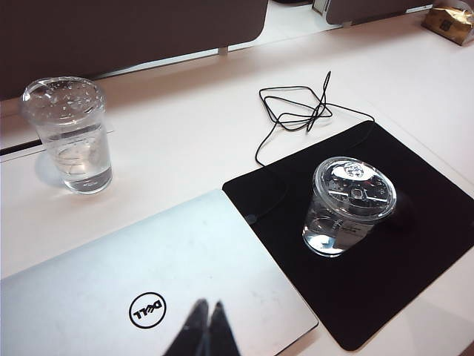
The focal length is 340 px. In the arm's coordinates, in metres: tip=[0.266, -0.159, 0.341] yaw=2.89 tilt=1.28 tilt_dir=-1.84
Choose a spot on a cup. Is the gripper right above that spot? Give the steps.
Cup: pixel (64, 107)
Spot straight below the gripper: below the picture
Offset right in the picture: about -0.194 m
Offset up in the picture: about 0.296 m
Picture right, in the arm's axes = (cos(yaw), sin(yaw)) = (cos(2.89), sin(2.89)) = (-0.969, 0.249)
Picture up, in the arm's axes = (-sin(yaw), cos(yaw)) = (-0.249, -0.969)
Move = offset right * picture right + offset up * picture up = -0.194 * (-0.969, 0.249) + 0.296 * (-0.249, -0.969) = (0.114, -0.335) m
Goal = tip + move = (0.266, -0.159) + (0.114, -0.335) = (0.380, -0.494) m
Length of the move = sqrt(0.114^2 + (-0.335)^2) = 0.354 m
Lined up (within 0.02 m)? 0.354 >= 0.02, so no
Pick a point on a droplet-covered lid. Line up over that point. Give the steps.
Droplet-covered lid: pixel (354, 189)
Spot straight below the gripper: below the picture
Offset right in the picture: about 0.150 m
Offset up in the picture: about 0.228 m
Picture right, in the arm's axes = (cos(yaw), sin(yaw)) = (cos(2.89), sin(2.89)) = (-0.969, 0.249)
Picture up, in the arm's axes = (-sin(yaw), cos(yaw)) = (-0.249, -0.969)
Move = offset right * picture right + offset up * picture up = 0.150 * (-0.969, 0.249) + 0.228 * (-0.249, -0.969) = (-0.202, -0.184) m
Goal = tip + move = (0.266, -0.159) + (-0.202, -0.184) = (0.064, -0.343) m
Length of the move = sqrt((-0.202)^2 + (-0.184)^2) = 0.273 m
Lined up before the move (within 0.02 m)? 0.273 >= 0.02, so no
